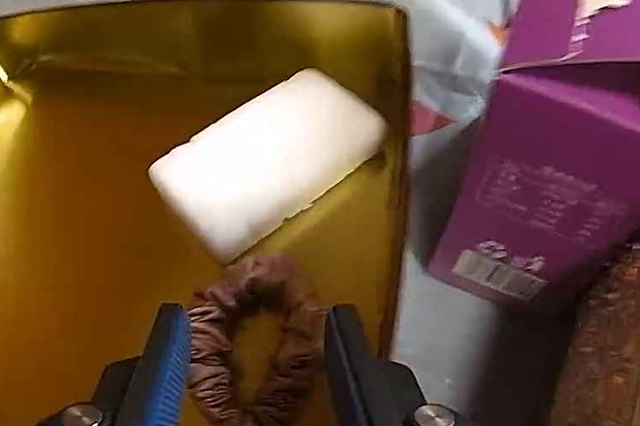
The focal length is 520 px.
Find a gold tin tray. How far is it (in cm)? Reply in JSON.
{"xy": [5, 250], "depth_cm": 24.9}
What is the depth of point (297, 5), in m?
0.247
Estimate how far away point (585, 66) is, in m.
0.107
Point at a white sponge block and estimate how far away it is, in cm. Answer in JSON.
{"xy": [279, 150], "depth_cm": 22.6}
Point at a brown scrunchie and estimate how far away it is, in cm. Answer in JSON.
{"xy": [260, 284], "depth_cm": 19.7}
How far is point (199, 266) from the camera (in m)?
0.225
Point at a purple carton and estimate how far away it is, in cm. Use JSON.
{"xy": [586, 131], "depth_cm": 11.0}
